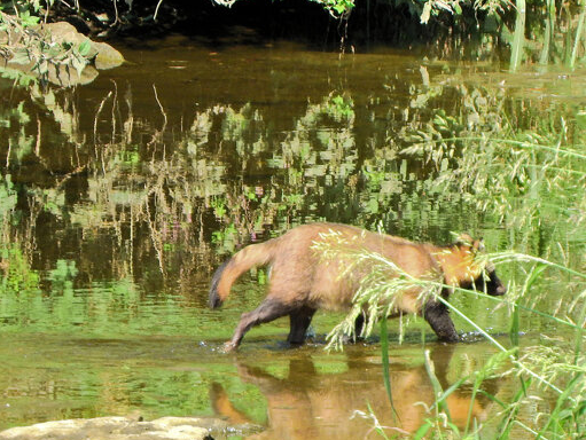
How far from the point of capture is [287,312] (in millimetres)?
17134

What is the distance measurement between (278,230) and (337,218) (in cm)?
76

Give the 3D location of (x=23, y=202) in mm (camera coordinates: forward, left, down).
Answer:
(23005, 1927, -127)

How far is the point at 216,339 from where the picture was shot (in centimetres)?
1713

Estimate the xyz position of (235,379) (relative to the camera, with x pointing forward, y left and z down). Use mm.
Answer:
(15964, 285, 795)

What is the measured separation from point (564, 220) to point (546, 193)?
83.8 inches

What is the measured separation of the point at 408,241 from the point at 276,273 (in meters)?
1.36

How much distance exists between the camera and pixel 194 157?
85.4 feet

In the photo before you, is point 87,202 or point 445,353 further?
point 87,202

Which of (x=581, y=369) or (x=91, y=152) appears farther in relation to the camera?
(x=91, y=152)

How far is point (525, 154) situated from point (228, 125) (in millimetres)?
18453

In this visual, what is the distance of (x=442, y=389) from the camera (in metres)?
16.0

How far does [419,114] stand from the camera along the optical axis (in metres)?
29.7

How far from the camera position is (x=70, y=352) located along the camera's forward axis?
16.2 m

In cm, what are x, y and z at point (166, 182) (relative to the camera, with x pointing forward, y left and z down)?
(2436, 96, -28)

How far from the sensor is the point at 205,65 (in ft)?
114

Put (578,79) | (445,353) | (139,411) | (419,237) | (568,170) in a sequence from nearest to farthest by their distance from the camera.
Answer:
1. (568,170)
2. (139,411)
3. (445,353)
4. (419,237)
5. (578,79)

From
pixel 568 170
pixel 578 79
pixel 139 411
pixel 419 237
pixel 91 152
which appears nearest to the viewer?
pixel 568 170

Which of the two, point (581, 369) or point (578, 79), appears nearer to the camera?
point (581, 369)

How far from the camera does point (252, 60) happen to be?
3581cm

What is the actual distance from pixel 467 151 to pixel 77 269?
7495 millimetres

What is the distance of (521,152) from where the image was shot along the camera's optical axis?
10.0 meters

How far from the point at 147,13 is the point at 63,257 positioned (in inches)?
841
